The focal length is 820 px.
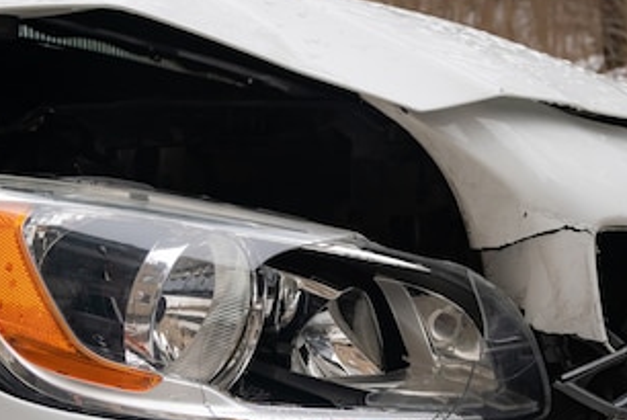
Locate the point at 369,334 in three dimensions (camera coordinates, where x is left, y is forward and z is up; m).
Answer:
(-0.07, 1.02, -0.16)

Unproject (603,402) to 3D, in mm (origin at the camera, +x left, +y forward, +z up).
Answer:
(-353, 956, -234)

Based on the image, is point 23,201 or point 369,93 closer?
point 23,201

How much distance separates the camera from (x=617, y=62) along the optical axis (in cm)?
1006

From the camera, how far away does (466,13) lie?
14578 mm

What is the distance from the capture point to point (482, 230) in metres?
1.14

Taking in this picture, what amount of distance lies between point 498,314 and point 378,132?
450 mm

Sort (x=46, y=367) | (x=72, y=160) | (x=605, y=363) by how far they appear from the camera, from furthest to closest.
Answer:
(x=72, y=160), (x=605, y=363), (x=46, y=367)

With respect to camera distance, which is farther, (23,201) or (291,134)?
(291,134)

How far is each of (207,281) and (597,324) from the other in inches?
20.5

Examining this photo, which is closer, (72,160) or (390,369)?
(390,369)

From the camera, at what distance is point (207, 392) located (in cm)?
86

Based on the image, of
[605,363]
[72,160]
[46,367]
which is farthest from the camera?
[72,160]

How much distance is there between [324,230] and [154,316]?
26 centimetres

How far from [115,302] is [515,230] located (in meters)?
0.54

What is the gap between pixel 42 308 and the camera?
87 centimetres

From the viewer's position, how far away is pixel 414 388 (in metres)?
0.98

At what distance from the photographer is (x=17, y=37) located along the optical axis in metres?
1.27

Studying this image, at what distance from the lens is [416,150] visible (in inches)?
53.2

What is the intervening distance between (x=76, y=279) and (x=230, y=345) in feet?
0.58

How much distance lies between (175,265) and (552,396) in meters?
0.52

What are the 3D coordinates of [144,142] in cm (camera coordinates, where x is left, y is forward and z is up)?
(30, 152, 12)

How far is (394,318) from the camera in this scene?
103cm
